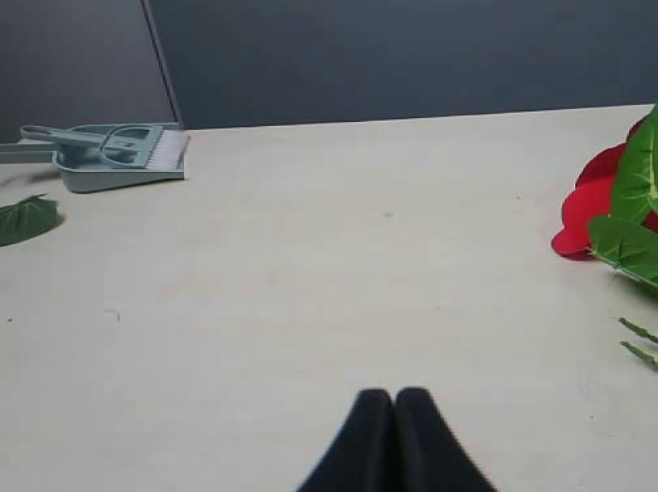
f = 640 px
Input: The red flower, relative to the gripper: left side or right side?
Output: right
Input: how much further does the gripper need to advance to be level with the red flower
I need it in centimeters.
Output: approximately 29.0 centimeters
